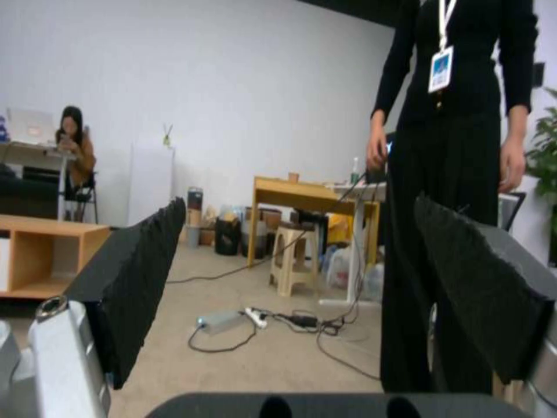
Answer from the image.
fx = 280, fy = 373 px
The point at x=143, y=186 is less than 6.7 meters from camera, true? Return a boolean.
True
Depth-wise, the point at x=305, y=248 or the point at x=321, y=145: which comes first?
point at x=305, y=248
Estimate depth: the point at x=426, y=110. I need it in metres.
0.9
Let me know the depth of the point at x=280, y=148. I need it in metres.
4.5
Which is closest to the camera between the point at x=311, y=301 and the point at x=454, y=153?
point at x=454, y=153
